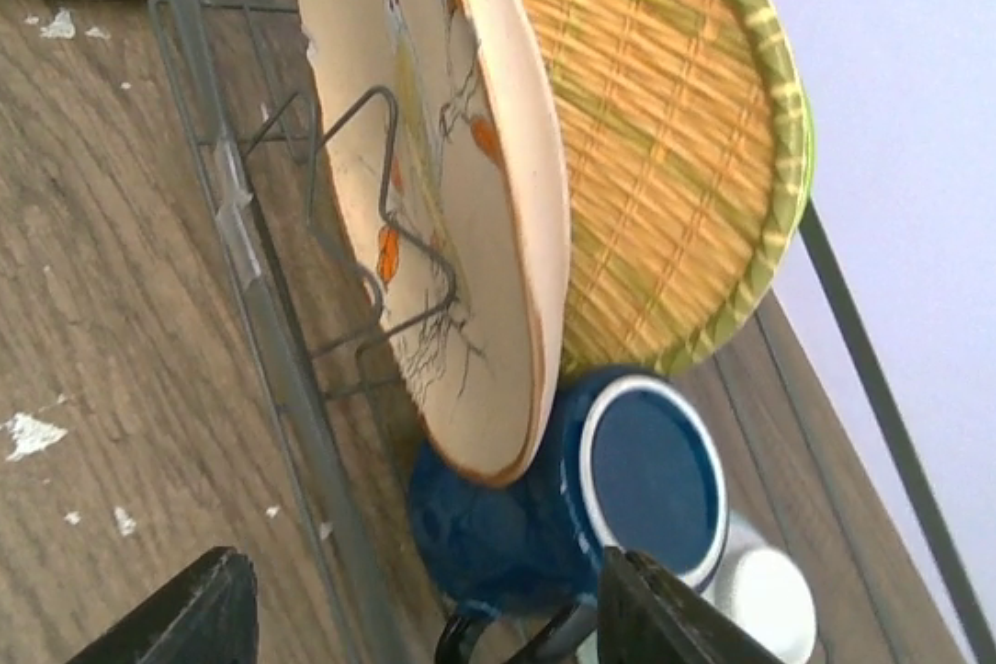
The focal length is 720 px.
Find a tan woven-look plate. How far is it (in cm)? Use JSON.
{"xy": [667, 56], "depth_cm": 23.4}
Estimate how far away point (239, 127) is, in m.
0.313
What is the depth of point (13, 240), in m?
0.253
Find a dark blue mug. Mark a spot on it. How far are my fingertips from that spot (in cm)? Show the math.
Where the fingertips would meet: at (429, 591), depth ≈ 9.5 cm
Dark blue mug: at (623, 475), depth ≈ 22.9 cm
Ahead = object depth - fingertip depth = 22.9 - 9.5 = 13.4 cm
Right of the fingertips ≈ 6.4 cm
Down from the fingertips ≈ 1.1 cm
Total distance = √(ahead² + right² + down²) = √(13.4² + 6.4² + 1.1²) = 14.9 cm
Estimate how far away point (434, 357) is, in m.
0.272
